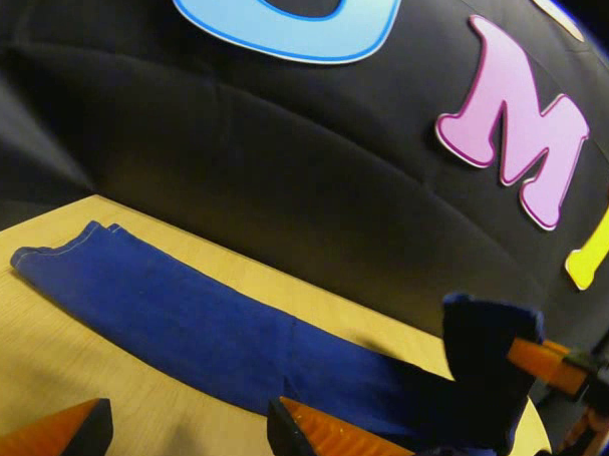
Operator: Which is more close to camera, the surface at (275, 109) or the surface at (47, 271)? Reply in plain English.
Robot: I'd say the surface at (47, 271).
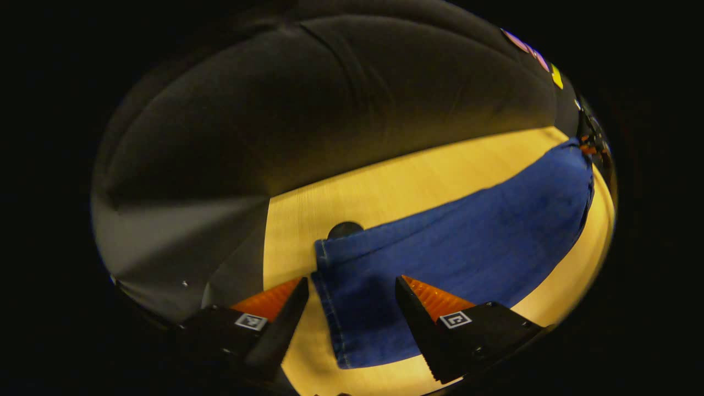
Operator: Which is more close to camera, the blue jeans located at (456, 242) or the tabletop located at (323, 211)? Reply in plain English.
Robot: I'd say the blue jeans.
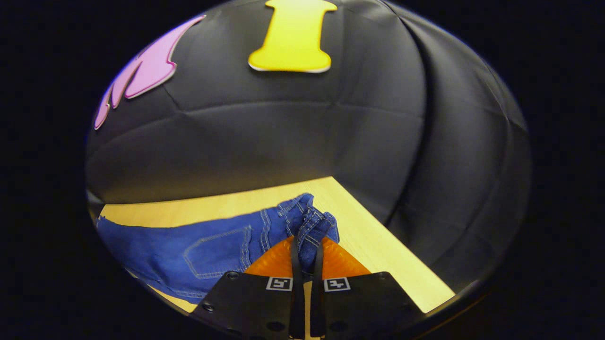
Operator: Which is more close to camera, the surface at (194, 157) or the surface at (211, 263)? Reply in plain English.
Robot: I'd say the surface at (211, 263).
